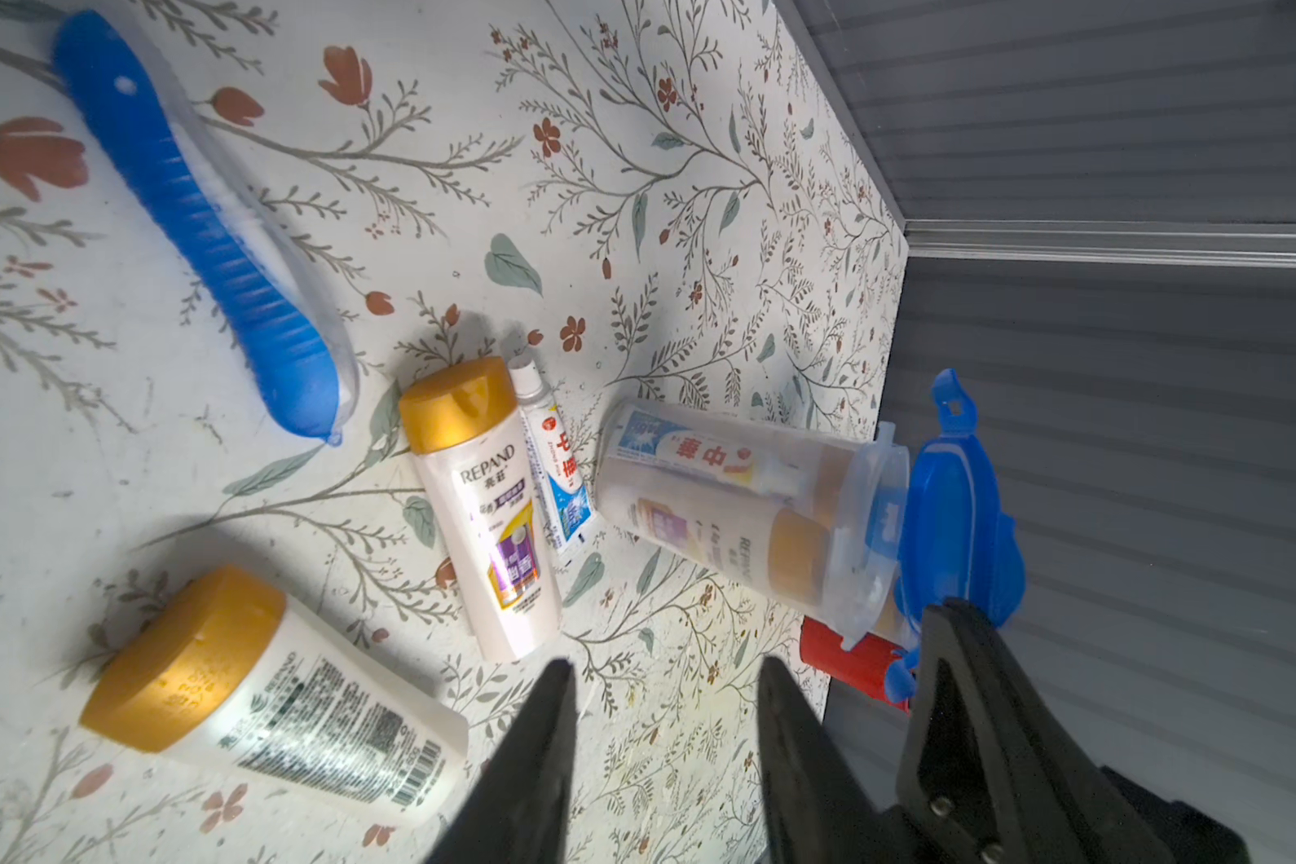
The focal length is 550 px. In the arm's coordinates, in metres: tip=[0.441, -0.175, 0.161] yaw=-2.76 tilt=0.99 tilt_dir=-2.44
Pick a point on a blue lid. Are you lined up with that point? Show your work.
Blue lid: at (967, 529)
Going straight down, the gripper lands at: (298, 494)
Error right in the image ≈ 0.127 m
Error up in the image ≈ -0.014 m
Image right, in the arm's axes = (cos(yaw), sin(yaw)) = (cos(-2.76), sin(-2.76)) = (-0.928, -0.372)
Image up, in the arm's axes = (-sin(yaw), cos(yaw)) = (0.372, -0.928)
Move = error right × image right + error up × image up = 0.127 × (-0.928, -0.372) + (-0.014) × (0.372, -0.928) = (-0.123, -0.034) m
Goal = tip + move = (0.441, -0.175) + (-0.123, -0.034) = (0.318, -0.209) m
Length of the move = √((-0.123)² + (-0.034)²) = 0.128 m
Lined up (within 0.02 m)? 0.128 ≥ 0.02, so no
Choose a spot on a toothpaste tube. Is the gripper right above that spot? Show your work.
Toothpaste tube: at (566, 499)
Going straight down, the gripper lands at: (298, 494)
Error right in the image ≈ 0.103 m
Error up in the image ≈ -0.034 m
Image right, in the arm's axes = (cos(yaw), sin(yaw)) = (cos(-2.76), sin(-2.76)) = (-0.928, -0.372)
Image up, in the arm's axes = (-sin(yaw), cos(yaw)) = (0.372, -0.928)
Move = error right × image right + error up × image up = 0.103 × (-0.928, -0.372) + (-0.034) × (0.372, -0.928) = (-0.108, -0.007) m
Goal = tip + move = (0.441, -0.175) + (-0.108, -0.007) = (0.333, -0.182) m
Length of the move = √((-0.108)² + (-0.007)²) = 0.108 m
Lined up (within 0.02 m)? 0.108 ≥ 0.02, so no
